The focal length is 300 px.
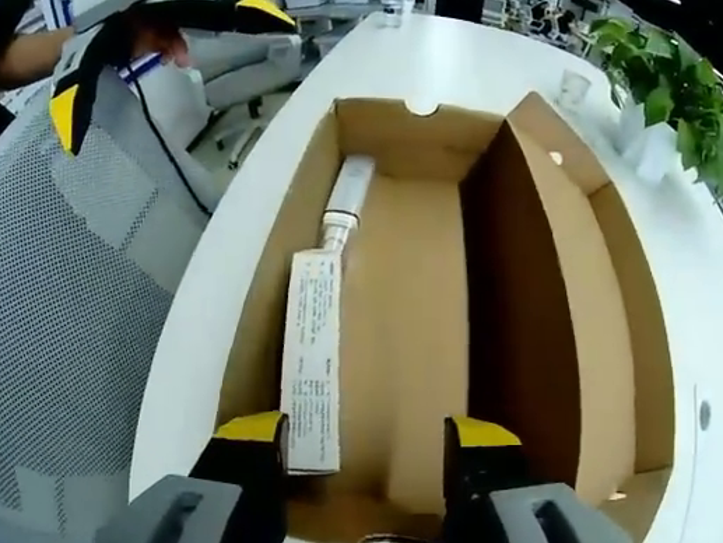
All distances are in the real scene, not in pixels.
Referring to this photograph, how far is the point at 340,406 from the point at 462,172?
0.239m

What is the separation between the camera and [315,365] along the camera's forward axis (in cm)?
12.5

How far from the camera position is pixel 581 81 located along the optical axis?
1.268 feet

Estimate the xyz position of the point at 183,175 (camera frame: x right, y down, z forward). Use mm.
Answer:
(-183, -100, 255)

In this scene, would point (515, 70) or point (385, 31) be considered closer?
point (515, 70)

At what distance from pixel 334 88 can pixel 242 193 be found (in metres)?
0.270

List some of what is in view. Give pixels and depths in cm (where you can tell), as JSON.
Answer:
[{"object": "small cup", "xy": [562, 97], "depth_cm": 43.3}, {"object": "long white tube-like pack", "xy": [312, 374], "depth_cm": 12.3}, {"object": "grey mesh chair", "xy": [30, 340]}]

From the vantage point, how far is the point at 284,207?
15.7 cm

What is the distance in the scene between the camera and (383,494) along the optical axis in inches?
5.78

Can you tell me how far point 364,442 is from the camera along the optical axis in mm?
166

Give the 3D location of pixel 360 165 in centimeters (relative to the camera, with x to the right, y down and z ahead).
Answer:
(-0.1, -9.7, 25.9)

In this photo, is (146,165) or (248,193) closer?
(146,165)

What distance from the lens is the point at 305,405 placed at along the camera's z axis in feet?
0.378

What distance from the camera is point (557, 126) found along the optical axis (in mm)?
206

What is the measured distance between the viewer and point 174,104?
4.435 feet

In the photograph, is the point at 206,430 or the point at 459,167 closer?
the point at 206,430

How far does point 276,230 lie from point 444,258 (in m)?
0.144

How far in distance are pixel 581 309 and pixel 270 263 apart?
0.544ft
